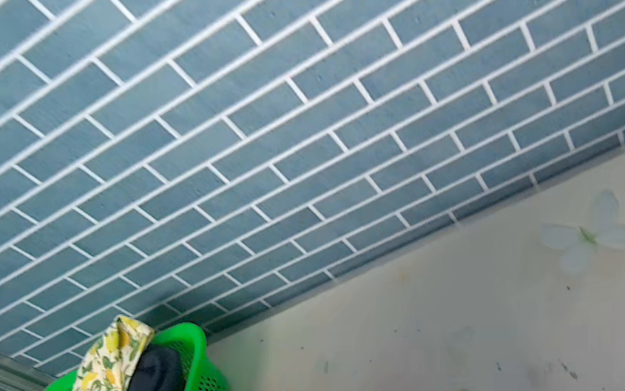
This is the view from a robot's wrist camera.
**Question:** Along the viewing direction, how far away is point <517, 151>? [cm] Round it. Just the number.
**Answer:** 62

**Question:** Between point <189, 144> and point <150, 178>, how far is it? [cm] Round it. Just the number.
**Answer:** 8

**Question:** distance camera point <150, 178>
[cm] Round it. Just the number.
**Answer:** 68

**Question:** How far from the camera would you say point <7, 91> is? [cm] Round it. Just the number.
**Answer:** 60

